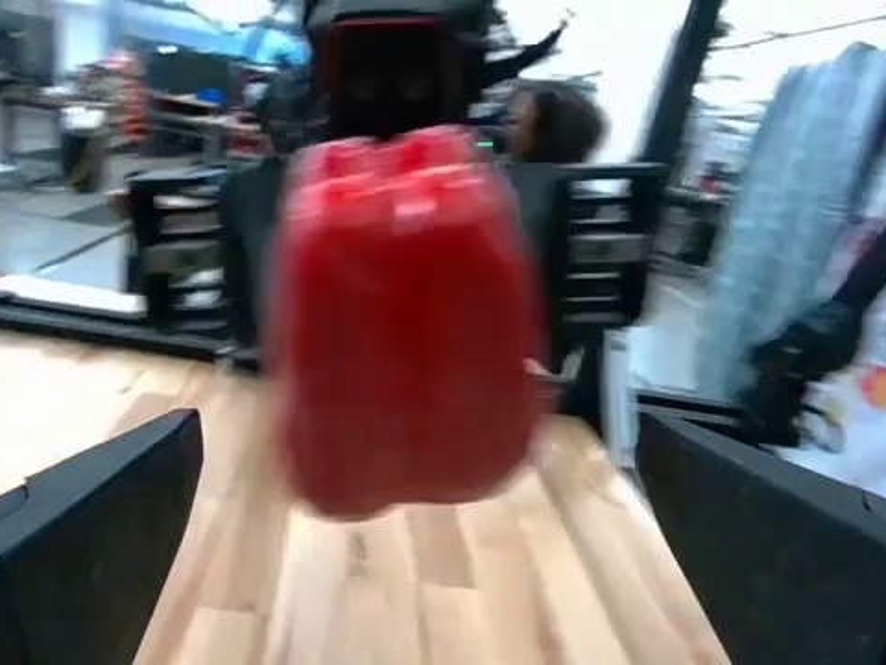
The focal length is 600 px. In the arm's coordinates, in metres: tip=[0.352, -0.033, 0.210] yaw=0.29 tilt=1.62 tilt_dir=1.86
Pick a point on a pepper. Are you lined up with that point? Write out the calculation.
Pepper: at (412, 316)
Going straight down, the gripper lands at: (433, 441)
Error right in the picture ≈ -0.008 m
Error up in the picture ≈ 0.004 m
Picture right, in the arm's axes = (cos(yaw), sin(yaw)) = (cos(0.29), sin(0.29)) = (0.958, 0.286)
Picture up, in the arm's axes = (-sin(yaw), cos(yaw)) = (-0.286, 0.958)
Move = error right × picture right + error up × picture up = -0.008 × (0.958, 0.286) + 0.004 × (-0.286, 0.958) = (-0.009, 0.002) m
Target = tip + move = (0.352, -0.033) + (-0.009, 0.002) = (0.343, -0.031) m
Distance to move = √((-0.009)² + 0.002²) = 0.009 m
Lined up (within 0.02 m)? 0.009 < 0.02, so yes
